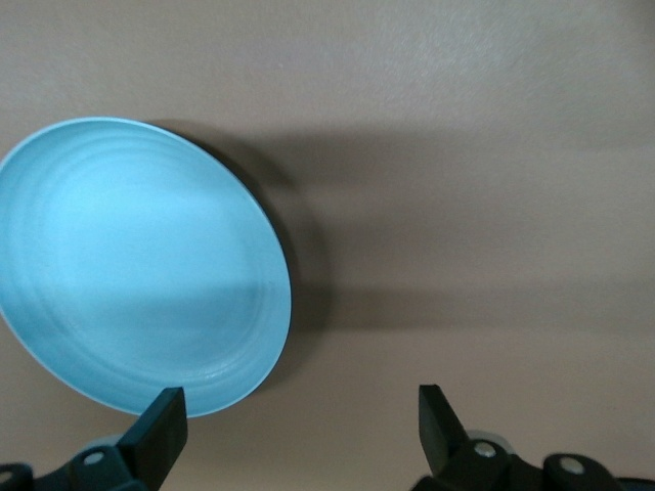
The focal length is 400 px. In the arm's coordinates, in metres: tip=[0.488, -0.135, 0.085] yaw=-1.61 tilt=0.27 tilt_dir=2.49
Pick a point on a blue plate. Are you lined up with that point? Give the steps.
Blue plate: pixel (144, 276)
Going straight down, the gripper lands at: (333, 295)
Error right in the image ≈ -0.125 m
Error up in the image ≈ 0.007 m
Image right, in the arm's axes = (cos(yaw), sin(yaw)) = (cos(-1.61), sin(-1.61)) = (-0.039, -0.999)
Image up, in the arm's axes = (-sin(yaw), cos(yaw)) = (0.999, -0.039)
Move = error right × image right + error up × image up = -0.125 × (-0.039, -0.999) + 0.007 × (0.999, -0.039) = (0.012, 0.125) m
Target = tip + move = (0.488, -0.135) + (0.012, 0.125) = (0.500, -0.010) m
Length of the move = √(0.012² + 0.125²) = 0.126 m
Lined up (within 0.02 m)? 0.126 ≥ 0.02, so no
